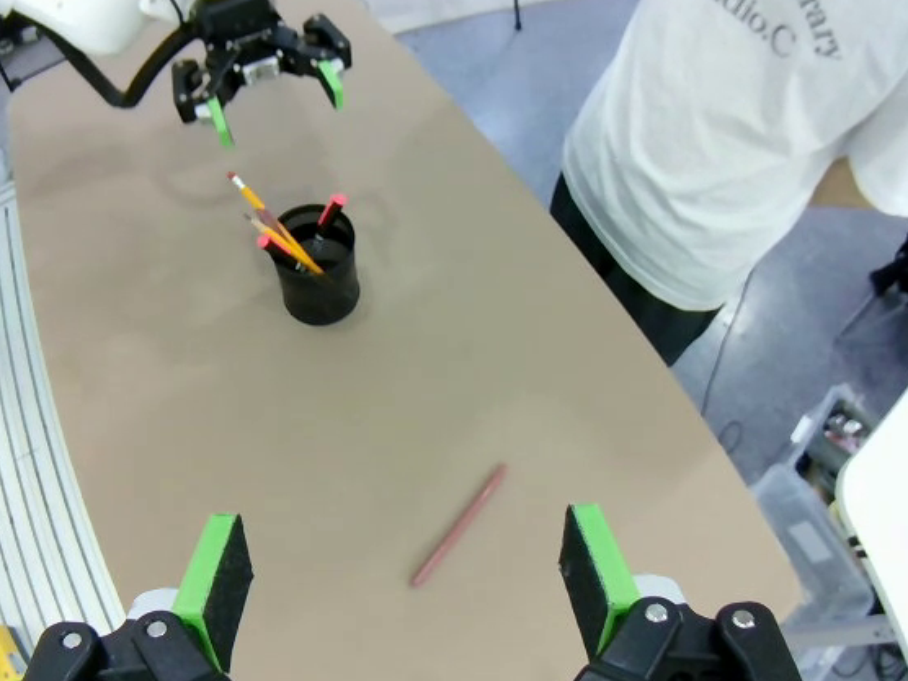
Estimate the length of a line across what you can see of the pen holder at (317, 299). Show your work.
True span ~ 12.0 cm
Opposite edges: (309, 204), (319, 323)
Span in pixels = sqrt((319 - 309)**2 + (323 - 204)**2) = 119 px
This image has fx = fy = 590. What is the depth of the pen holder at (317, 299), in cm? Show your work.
Depth = focal length * true span / span in pixels = 590 * 12.0 / 119 = 59.5 cm
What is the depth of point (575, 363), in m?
0.595
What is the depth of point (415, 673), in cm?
46.9
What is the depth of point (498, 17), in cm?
234.7
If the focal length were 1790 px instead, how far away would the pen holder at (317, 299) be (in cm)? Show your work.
Depth = focal length * true span / span in pixels = 1790 * 12.0 / 119 = 180.5 cm
